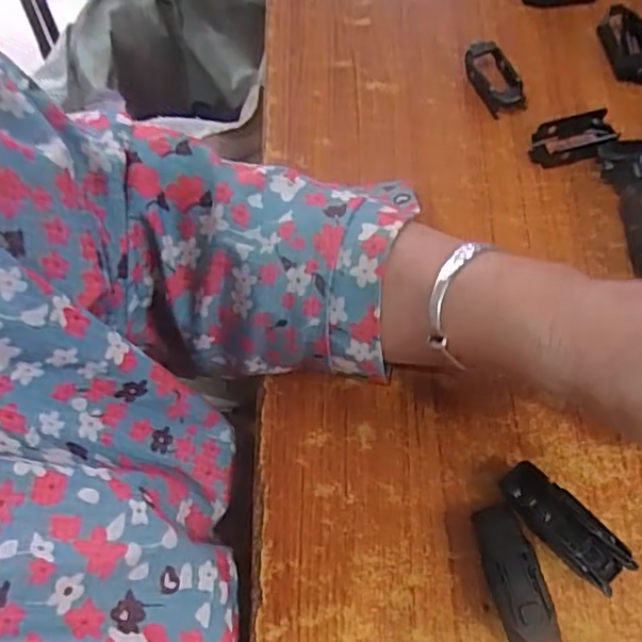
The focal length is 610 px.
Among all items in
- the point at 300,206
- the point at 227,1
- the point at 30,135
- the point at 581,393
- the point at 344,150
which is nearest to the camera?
the point at 581,393

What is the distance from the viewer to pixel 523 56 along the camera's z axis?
0.411m

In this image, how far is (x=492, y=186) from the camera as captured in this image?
0.366 m

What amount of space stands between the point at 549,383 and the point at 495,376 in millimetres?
78

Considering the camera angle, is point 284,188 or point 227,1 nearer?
point 284,188

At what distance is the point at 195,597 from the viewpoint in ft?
0.777

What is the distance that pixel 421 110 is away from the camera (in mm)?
404

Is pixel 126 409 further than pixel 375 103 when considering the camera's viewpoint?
No

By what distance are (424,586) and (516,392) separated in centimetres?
10.6

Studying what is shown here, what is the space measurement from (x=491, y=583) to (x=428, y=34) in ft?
1.154

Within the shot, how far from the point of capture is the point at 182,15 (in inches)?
29.70

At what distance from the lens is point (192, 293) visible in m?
0.293

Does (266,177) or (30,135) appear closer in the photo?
(30,135)

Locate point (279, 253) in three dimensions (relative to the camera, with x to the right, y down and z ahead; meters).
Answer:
(-0.014, -0.024, 0.274)

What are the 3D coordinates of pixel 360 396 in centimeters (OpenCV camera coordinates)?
(2.1, 4.0, 30.9)

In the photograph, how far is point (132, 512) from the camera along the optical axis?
0.731 feet

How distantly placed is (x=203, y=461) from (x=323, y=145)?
20.4cm

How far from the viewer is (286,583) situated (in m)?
0.264

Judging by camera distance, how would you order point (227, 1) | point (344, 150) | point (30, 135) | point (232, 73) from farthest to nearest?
point (232, 73) > point (227, 1) > point (344, 150) > point (30, 135)

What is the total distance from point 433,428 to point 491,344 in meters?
0.073

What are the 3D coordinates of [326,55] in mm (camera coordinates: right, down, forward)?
(10, -159, 441)

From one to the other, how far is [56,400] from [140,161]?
0.109 m

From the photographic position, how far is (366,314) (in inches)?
10.22
